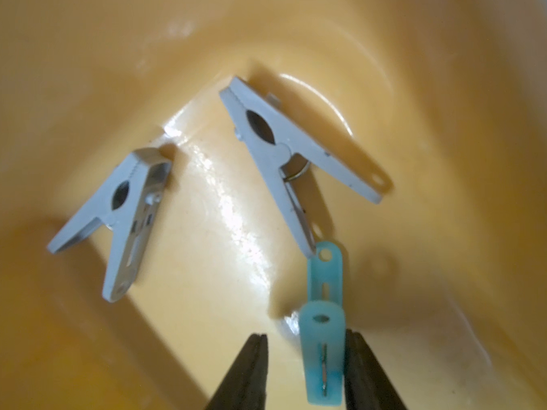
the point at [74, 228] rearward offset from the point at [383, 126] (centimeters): 2.4
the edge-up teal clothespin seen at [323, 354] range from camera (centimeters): 8.9
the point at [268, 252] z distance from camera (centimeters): 10.4
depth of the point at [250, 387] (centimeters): 7.5
